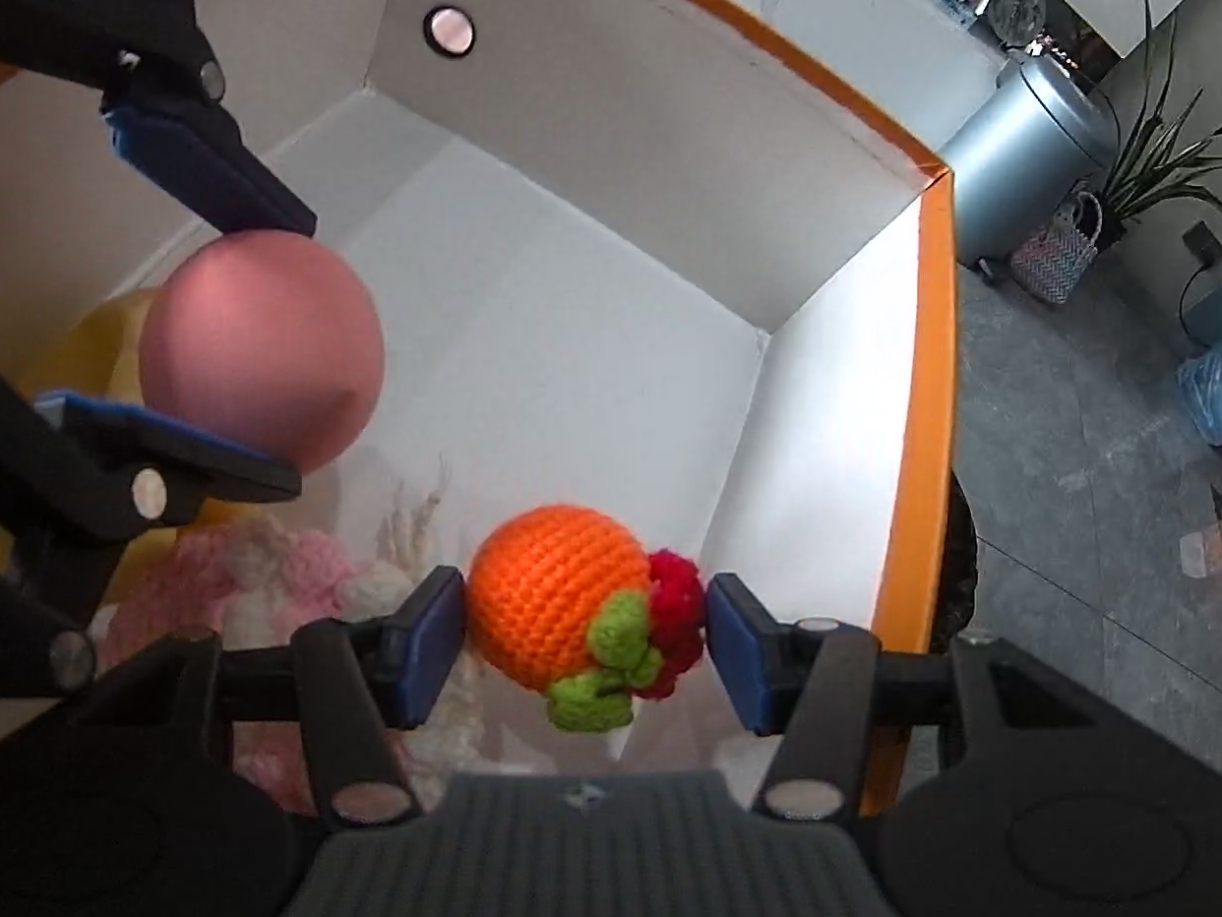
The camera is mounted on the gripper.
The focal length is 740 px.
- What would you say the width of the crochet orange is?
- 3.4 cm.
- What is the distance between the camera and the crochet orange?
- 12.6 cm.
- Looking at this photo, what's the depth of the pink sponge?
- 13.8 cm.
